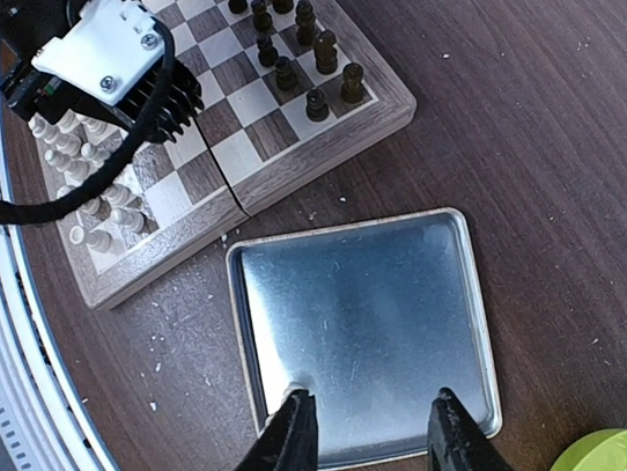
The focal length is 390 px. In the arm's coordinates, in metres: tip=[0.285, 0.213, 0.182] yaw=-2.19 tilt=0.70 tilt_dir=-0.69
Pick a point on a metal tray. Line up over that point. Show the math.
Metal tray: pixel (363, 315)
Where the gripper would land: (356, 346)
Gap right in the picture: about 0.004 m
Gap up in the picture: about 0.022 m
Picture right, in the arm's axes = (cos(yaw), sin(yaw)) = (cos(-2.19), sin(-2.19)) = (-0.580, -0.814)
Picture up, in the arm's axes = (-sin(yaw), cos(yaw)) = (0.814, -0.580)
Move = gap right * picture right + gap up * picture up = 0.004 * (-0.580, -0.814) + 0.022 * (0.814, -0.580) = (0.016, -0.016) m
Target = tip + move = (0.285, 0.213) + (0.016, -0.016) = (0.301, 0.197) m
Distance to move = sqrt(0.016^2 + (-0.016)^2) = 0.023 m
Lined up to begin with (within 0.02 m)? 0.023 >= 0.02, so no
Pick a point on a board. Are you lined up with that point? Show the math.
Board: pixel (252, 147)
Where the gripper would land: (356, 346)
Gap right in the picture: about -0.072 m
Gap up in the picture: about 0.133 m
Picture right, in the arm's axes = (cos(yaw), sin(yaw)) = (cos(-2.19), sin(-2.19)) = (-0.580, -0.814)
Picture up, in the arm's axes = (-sin(yaw), cos(yaw)) = (0.814, -0.580)
Move = gap right * picture right + gap up * picture up = -0.072 * (-0.580, -0.814) + 0.133 * (0.814, -0.580) = (0.150, -0.019) m
Target = tip + move = (0.285, 0.213) + (0.150, -0.019) = (0.435, 0.194) m
Distance to move = sqrt(0.150^2 + (-0.019)^2) = 0.151 m
Lined up (within 0.02 m)? 0.151 >= 0.02, so no
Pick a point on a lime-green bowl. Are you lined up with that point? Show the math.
Lime-green bowl: pixel (612, 453)
Where the gripper would land: (356, 346)
Gap right in the picture: about 0.200 m
Gap up in the picture: about -0.109 m
Picture right, in the arm's axes = (cos(yaw), sin(yaw)) = (cos(-2.19), sin(-2.19)) = (-0.580, -0.814)
Picture up, in the arm's axes = (-sin(yaw), cos(yaw)) = (0.814, -0.580)
Move = gap right * picture right + gap up * picture up = 0.200 * (-0.580, -0.814) + (-0.109) * (0.814, -0.580) = (-0.205, -0.100) m
Target = tip + move = (0.285, 0.213) + (-0.205, -0.100) = (0.080, 0.113) m
Distance to move = sqrt((-0.205)^2 + (-0.100)^2) = 0.228 m
Lined up (within 0.02 m)? 0.228 >= 0.02, so no
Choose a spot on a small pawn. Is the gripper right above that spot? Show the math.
Small pawn: pixel (263, 20)
Where the gripper would land: (356, 346)
Gap right in the picture: about -0.073 m
Gap up in the picture: about 0.237 m
Picture right, in the arm's axes = (cos(yaw), sin(yaw)) = (cos(-2.19), sin(-2.19)) = (-0.580, -0.814)
Picture up, in the arm's axes = (-sin(yaw), cos(yaw)) = (0.814, -0.580)
Move = gap right * picture right + gap up * picture up = -0.073 * (-0.580, -0.814) + 0.237 * (0.814, -0.580) = (0.235, -0.078) m
Target = tip + move = (0.285, 0.213) + (0.235, -0.078) = (0.520, 0.135) m
Distance to move = sqrt(0.235^2 + (-0.078)^2) = 0.248 m
Lined up (within 0.02 m)? 0.248 >= 0.02, so no
